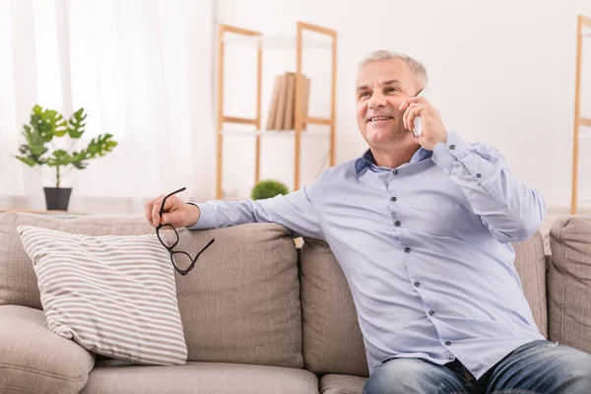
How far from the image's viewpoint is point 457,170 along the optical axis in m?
1.66

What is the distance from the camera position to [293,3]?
14.3ft

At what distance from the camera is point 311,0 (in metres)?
4.31

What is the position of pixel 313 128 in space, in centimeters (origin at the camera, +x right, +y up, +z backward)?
(11, 42, -443)

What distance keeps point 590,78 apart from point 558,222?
1.81m

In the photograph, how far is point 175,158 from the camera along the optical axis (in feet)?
13.6

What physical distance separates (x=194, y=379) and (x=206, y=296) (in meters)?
0.29

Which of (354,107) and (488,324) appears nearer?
(488,324)

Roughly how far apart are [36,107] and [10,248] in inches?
53.2

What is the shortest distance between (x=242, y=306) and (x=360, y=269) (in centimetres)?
33

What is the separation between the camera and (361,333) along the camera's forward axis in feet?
6.21

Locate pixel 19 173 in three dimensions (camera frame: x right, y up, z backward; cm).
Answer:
(-129, 11, -340)

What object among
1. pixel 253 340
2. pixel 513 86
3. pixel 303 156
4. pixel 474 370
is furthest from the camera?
pixel 303 156

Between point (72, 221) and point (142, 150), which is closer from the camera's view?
point (72, 221)

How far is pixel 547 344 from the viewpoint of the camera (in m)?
1.61

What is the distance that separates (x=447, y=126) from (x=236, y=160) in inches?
53.4

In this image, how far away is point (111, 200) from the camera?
12.5 feet

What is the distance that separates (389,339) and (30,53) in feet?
7.85

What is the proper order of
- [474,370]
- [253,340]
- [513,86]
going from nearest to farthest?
1. [474,370]
2. [253,340]
3. [513,86]

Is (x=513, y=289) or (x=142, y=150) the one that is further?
(x=142, y=150)

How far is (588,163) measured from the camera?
11.7 ft

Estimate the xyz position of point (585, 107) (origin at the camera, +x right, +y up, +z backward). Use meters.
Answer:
(1.41, 0.43, -3.55)

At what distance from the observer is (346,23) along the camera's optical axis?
423 cm
